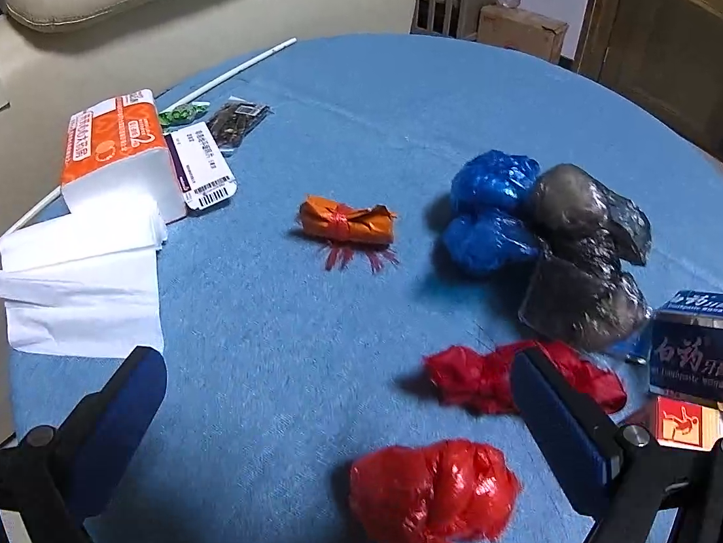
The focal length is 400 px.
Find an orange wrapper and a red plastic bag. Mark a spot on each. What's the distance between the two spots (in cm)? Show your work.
Orange wrapper: at (324, 218), depth: about 27.7 cm
Red plastic bag: at (419, 502), depth: about 13.5 cm
Offset across the image: about 12.7 cm
Depth offset = 27.7 - 13.5 = 14.2 cm
Distance = sqrt(offset across the image^2 + depth offset^2) = sqrt(12.7^2 + 14.2^2) = 19.1 cm
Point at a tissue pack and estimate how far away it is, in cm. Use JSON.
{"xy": [116, 152], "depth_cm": 25.8}
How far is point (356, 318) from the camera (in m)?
0.25
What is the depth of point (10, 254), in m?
0.22
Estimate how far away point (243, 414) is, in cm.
20.4
